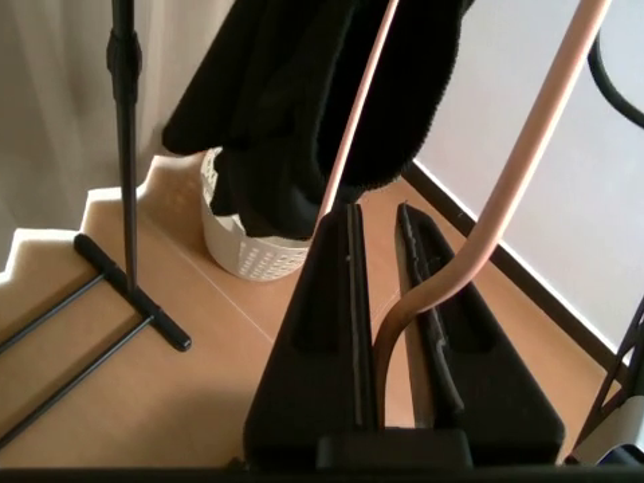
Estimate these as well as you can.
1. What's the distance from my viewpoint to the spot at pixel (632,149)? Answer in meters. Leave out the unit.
1.054
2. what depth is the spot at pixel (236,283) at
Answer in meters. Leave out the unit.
1.257
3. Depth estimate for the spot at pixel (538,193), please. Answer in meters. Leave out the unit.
1.297
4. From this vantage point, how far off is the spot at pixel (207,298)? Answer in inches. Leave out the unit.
47.6
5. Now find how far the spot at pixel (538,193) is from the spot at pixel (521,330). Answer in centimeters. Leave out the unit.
47.0
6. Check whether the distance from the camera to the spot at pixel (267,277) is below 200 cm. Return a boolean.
True
